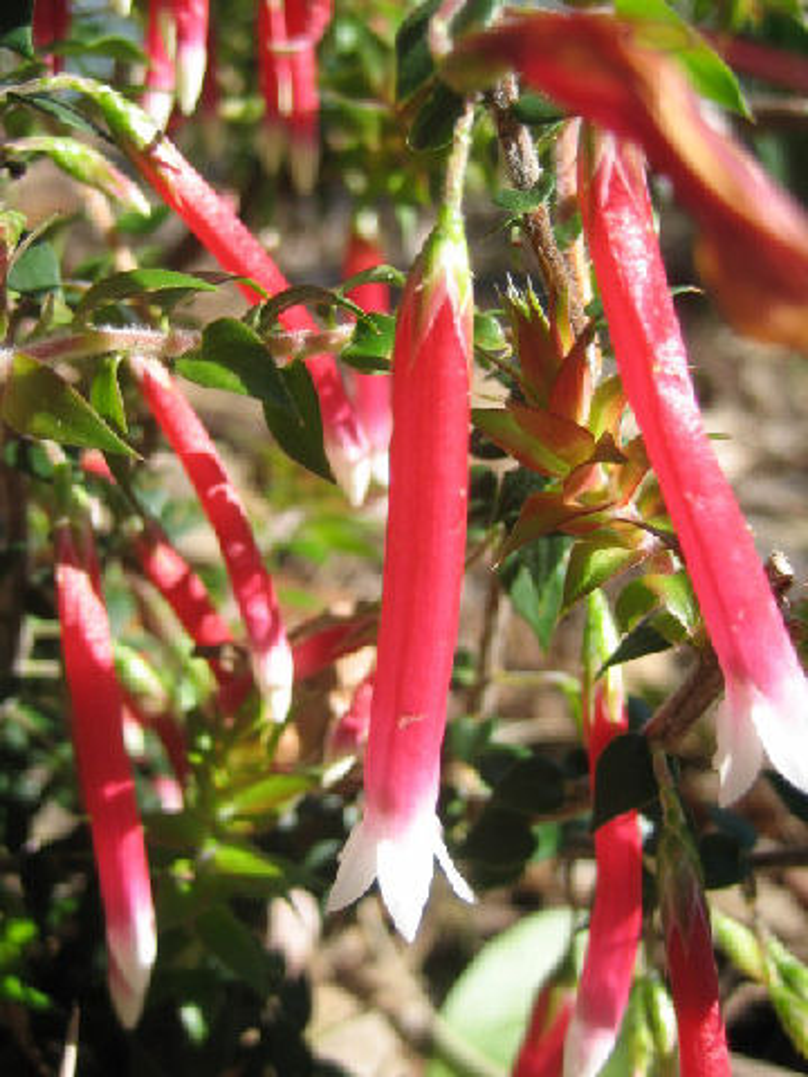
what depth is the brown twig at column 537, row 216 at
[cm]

The brown twig at column 537, row 216 lies at roughly 7.3 cm from the camera.

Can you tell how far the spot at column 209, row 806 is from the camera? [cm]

The distance from the camera to the spot at column 209, row 806 is 9.3 cm.

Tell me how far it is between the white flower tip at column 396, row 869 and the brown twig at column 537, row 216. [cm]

The Euclidean distance from the white flower tip at column 396, row 869 to the brown twig at column 537, row 216 measures 2.6 cm.

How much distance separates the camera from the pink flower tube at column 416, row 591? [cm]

In camera coordinates, the pink flower tube at column 416, row 591 has a depth of 6.7 cm.

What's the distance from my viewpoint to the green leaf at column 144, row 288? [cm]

From where the picture was taken, the green leaf at column 144, row 288 is about 7.5 cm away.

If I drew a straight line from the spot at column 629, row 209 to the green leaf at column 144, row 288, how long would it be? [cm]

The segment joining the spot at column 629, row 209 and the green leaf at column 144, row 288 has a length of 2.0 cm.

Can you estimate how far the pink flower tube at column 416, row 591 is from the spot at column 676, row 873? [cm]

The vector from the spot at column 676, row 873 to the pink flower tube at column 416, row 591 has a length of 2.1 cm.

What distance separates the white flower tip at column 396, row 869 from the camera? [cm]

Relative to the camera, the white flower tip at column 396, row 869 sits at a depth of 6.8 cm.

